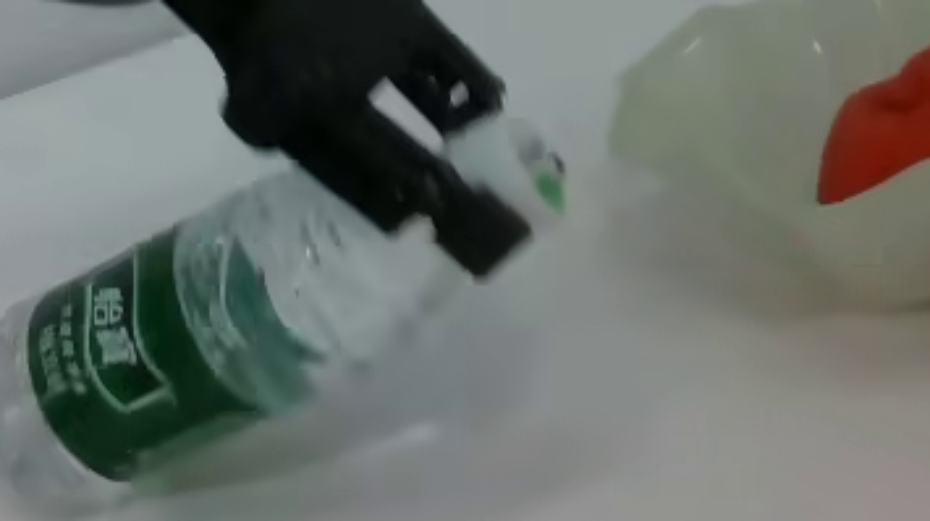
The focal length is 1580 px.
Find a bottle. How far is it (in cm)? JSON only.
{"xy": [260, 302], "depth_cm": 39.7}
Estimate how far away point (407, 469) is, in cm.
43.6
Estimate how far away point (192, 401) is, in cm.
40.9
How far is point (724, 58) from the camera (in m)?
0.560
